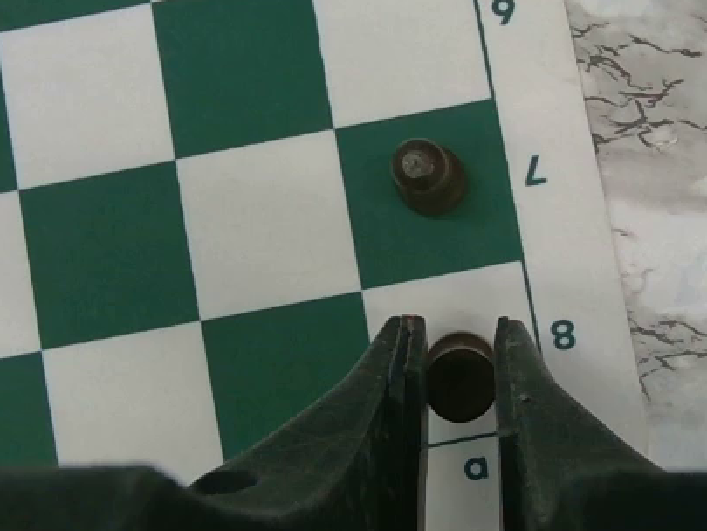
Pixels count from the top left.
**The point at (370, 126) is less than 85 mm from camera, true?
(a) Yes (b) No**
b

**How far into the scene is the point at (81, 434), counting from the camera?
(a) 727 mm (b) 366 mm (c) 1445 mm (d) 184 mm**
d

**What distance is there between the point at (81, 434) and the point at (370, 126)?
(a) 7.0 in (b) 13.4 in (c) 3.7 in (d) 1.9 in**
c

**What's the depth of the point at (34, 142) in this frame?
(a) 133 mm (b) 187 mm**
b

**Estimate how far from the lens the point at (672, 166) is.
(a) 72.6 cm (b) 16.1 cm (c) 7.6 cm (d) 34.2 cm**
b

